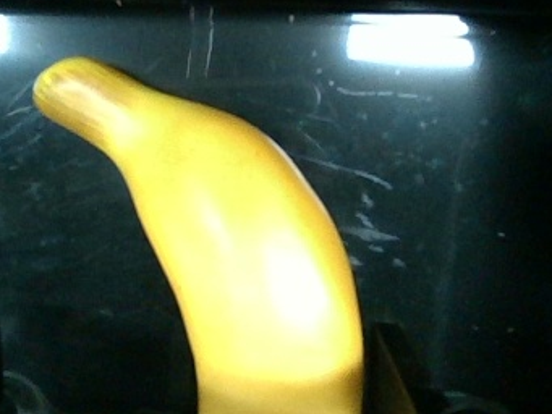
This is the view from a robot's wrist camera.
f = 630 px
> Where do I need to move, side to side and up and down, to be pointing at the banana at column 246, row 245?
1 cm right / 4 cm up.
